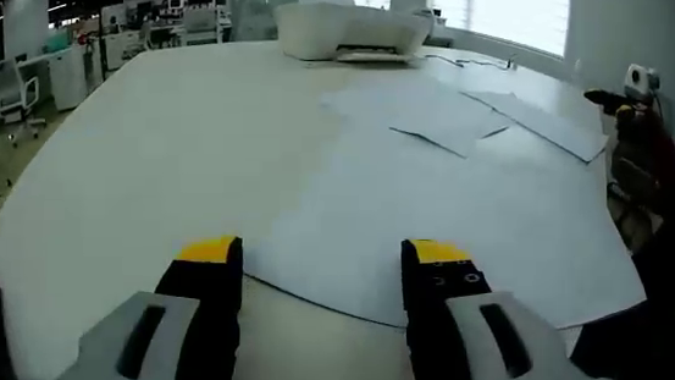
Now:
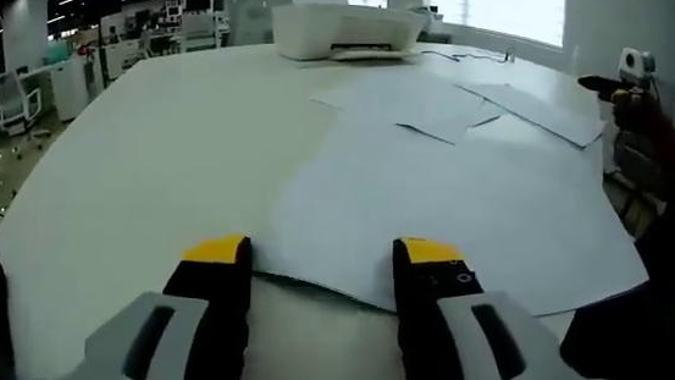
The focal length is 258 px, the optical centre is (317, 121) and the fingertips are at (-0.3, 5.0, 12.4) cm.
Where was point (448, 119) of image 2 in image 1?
[456, 128]
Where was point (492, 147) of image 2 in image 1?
[499, 158]
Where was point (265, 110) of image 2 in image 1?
[270, 112]
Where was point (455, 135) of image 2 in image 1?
[464, 145]
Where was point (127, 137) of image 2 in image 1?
[125, 135]
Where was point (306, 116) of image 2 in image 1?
[313, 120]
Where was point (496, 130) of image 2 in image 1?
[503, 141]
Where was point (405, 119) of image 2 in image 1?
[413, 126]
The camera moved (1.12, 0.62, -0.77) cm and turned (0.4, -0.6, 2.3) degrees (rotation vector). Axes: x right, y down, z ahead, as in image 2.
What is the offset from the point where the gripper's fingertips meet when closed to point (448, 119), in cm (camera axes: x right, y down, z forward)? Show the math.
In image 1: (456, 128)
Lens distortion: too large to triangulate
Depth by eye ~ 29.5 cm
Right of the camera ~ 16.5 cm
Down from the camera ~ -0.3 cm
From the fingertips = (right, down, depth) - fingertips = (16.5, -0.3, 29.5) - (-0.3, 5.0, 12.4) = (16.8, -5.3, 17.1) cm
Is that point where the fingertips would close? no
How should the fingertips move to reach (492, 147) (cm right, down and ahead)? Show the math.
In image 1: (499, 158)
Lens distortion: too large to triangulate
Depth by eye ~ 22.4 cm
Right of the camera ~ 18.3 cm
Down from the camera ~ 2.7 cm
From the fingertips = (right, down, depth) - fingertips = (18.3, 2.7, 22.4) - (-0.3, 5.0, 12.4) = (18.6, -2.3, 10.0) cm
Is that point where the fingertips would close? no
